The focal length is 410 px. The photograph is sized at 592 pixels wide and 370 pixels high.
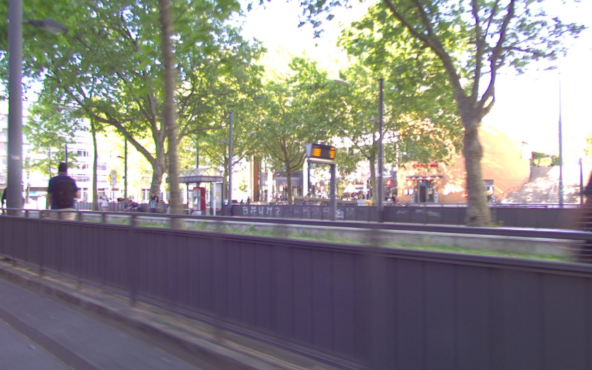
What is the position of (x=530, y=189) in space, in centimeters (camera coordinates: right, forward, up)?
(3467, 5941, -61)

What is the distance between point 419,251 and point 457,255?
1073mm

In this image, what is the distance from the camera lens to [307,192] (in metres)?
78.1

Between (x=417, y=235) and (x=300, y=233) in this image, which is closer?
(x=417, y=235)

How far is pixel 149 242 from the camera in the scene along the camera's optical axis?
13.4 meters

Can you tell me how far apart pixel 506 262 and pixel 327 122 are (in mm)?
27112

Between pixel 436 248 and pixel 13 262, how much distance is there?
372 inches

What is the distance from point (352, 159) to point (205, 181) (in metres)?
17.1

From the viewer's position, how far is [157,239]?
48.0 feet

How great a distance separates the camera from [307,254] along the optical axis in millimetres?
10310

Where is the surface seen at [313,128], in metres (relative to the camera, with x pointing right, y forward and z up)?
(1.51, 34.48, 4.67)

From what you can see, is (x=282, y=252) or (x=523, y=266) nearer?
(x=523, y=266)

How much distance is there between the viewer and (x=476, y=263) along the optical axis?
8.33 metres

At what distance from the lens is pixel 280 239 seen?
1398 cm

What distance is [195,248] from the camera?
11734 mm

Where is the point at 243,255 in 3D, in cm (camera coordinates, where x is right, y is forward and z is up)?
(-129, 1015, -170)

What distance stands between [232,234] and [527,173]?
60.9 m

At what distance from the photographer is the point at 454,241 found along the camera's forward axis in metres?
11.5

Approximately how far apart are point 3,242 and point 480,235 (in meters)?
11.5

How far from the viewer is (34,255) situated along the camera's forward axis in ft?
20.7

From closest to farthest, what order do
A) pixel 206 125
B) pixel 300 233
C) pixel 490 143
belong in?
1. pixel 300 233
2. pixel 206 125
3. pixel 490 143

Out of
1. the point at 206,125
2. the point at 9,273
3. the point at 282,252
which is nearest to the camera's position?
the point at 9,273

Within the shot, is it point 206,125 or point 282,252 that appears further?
point 206,125
